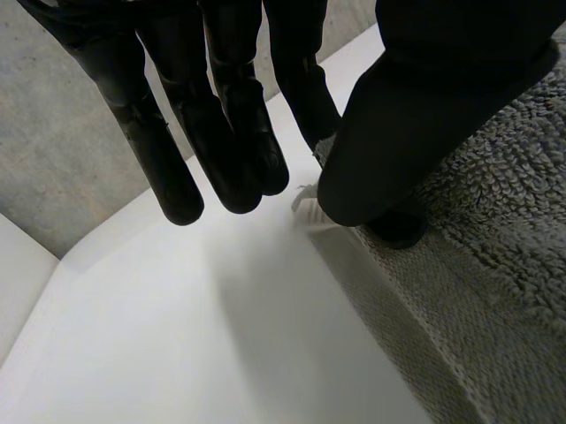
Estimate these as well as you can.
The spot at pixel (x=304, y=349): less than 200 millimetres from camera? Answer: Yes.
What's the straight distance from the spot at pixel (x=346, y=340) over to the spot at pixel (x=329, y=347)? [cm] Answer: I get 0.7 centimetres.
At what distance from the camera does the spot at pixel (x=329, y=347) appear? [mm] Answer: It's 128 millimetres away.
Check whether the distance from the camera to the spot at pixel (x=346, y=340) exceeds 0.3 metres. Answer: No.
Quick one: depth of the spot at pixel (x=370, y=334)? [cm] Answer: Its depth is about 12.3 centimetres.
